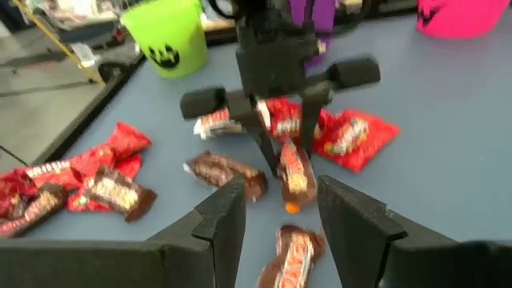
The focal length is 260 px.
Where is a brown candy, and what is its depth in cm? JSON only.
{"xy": [296, 174], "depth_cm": 23.8}
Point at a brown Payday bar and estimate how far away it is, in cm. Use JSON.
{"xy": [113, 189], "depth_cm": 28.9}
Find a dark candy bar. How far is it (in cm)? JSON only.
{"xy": [49, 203], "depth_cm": 29.3}
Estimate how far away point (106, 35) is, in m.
2.602
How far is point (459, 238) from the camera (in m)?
0.198
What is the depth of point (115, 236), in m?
0.265
